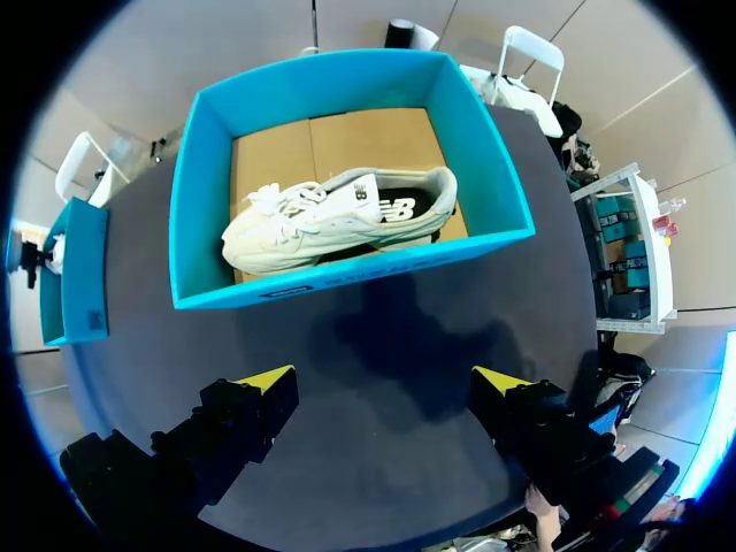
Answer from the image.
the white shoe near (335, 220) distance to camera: 0.217 metres.
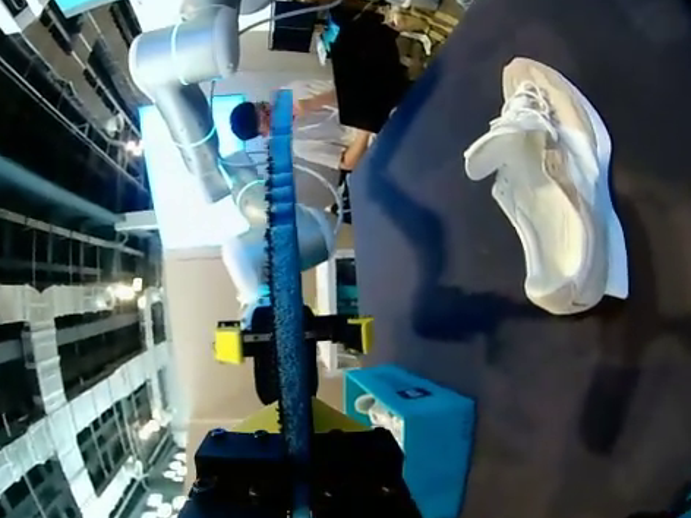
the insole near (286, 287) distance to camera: 0.073 metres.
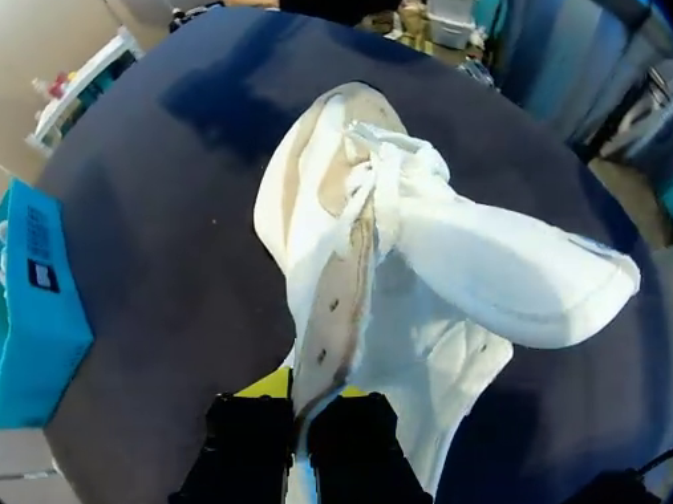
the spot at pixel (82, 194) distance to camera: 0.355 metres.
